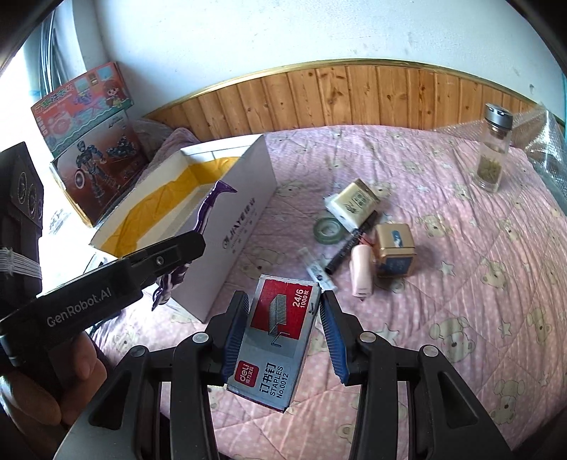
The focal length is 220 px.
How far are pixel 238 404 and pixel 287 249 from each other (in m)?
0.221

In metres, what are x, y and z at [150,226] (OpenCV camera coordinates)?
(-0.276, -0.027, 0.392)

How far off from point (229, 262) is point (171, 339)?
0.467ft

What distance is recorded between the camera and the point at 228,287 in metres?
0.296

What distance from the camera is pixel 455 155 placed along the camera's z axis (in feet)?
1.311

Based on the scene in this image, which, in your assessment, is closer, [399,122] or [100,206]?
[399,122]

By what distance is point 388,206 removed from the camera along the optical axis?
1.102 feet

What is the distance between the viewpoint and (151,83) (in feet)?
2.046

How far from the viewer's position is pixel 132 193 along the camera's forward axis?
0.340 m

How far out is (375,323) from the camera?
8.48 inches

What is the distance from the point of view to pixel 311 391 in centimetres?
18.1

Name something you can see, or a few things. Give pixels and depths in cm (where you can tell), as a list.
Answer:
- glass bottle (494, 156)
- green tape roll (328, 228): 32.6 cm
- black pen (349, 248)
- cream packet (354, 203): 30.1 cm
- gold tin (393, 255): 22.2 cm
- small tube (317, 272): 27.1 cm

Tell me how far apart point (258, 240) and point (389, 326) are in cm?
23.2

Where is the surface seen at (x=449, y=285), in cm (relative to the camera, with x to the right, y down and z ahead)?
(21.2, 5.8, 21.5)

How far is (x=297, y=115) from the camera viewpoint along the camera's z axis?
0.637 meters

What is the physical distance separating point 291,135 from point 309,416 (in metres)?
0.693

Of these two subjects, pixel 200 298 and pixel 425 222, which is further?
pixel 425 222

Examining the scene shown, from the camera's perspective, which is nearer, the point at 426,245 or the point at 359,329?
the point at 359,329
